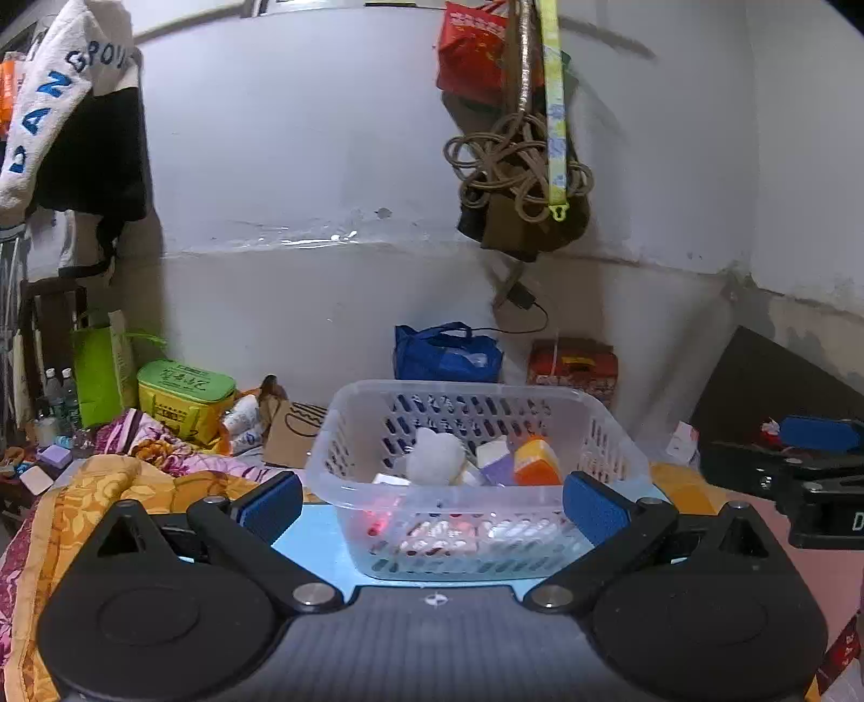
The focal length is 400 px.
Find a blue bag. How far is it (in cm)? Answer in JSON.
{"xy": [449, 357], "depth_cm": 93.1}
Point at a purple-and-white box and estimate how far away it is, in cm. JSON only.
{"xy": [494, 459], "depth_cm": 41.9}
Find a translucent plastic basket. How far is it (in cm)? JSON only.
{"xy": [459, 386], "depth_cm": 43.4}
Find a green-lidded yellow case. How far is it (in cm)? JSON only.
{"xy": [184, 400], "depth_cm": 87.1}
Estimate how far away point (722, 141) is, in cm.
83.0
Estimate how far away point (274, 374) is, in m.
1.040
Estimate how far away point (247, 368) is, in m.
1.026
